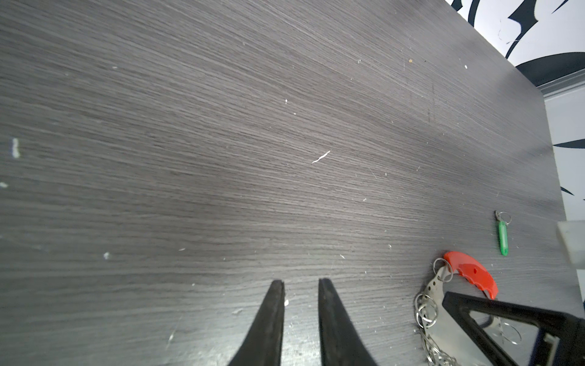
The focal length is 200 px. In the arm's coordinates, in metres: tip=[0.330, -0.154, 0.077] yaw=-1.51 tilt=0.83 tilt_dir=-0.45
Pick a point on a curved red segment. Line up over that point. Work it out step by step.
Curved red segment: at (462, 262)
Spot straight below the gripper: (259, 269)
Gap right in the picture: about 0.257 m
Gap up in the picture: about -0.015 m, ignoring height (the point only appears above the landing spot because of the viewpoint)
Picture right, in the arm's axes = (cos(yaw), sin(yaw)) = (cos(-1.51), sin(-1.51)) = (0.061, -0.998)
Picture up, in the arm's axes = (-sin(yaw), cos(yaw)) = (0.998, 0.061)
Move = gap right * picture right + gap up * picture up = 0.257 * (0.061, -0.998) + (-0.015) * (0.998, 0.061) = (0.001, -0.257) m
Target = tip + move = (0.330, -0.154) + (0.001, -0.257) = (0.331, -0.411) m
Length of the move = sqrt(0.001^2 + (-0.257)^2) = 0.257 m
Already lined up (within 0.02 m)? 0.257 >= 0.02, so no
